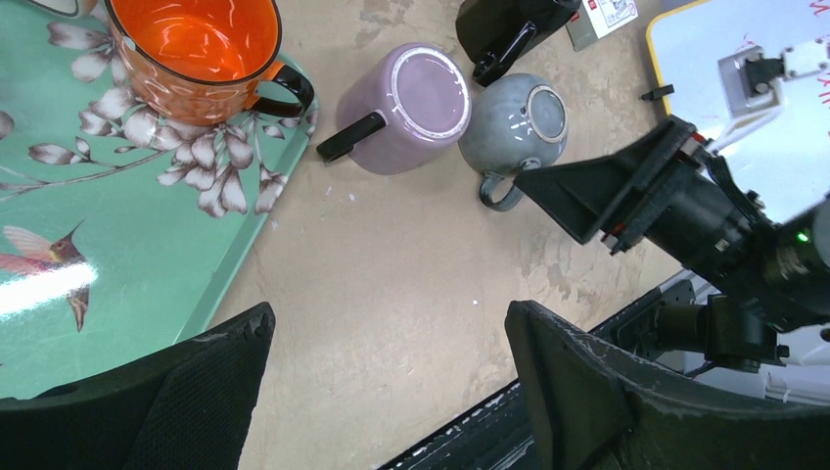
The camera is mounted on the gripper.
Quick one, camera's view: which side of the handle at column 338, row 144 is closer to the gripper, right or left?
A: left
B: right
B
If this photo were flipped horizontally, which side would the green floral tray at column 139, row 193 be on, right or left?
A: left
B: right
B
If the gripper shifted slightly left, as seen from its camera, would its distance to the handle become smaller or larger?
A: larger
B: smaller
B
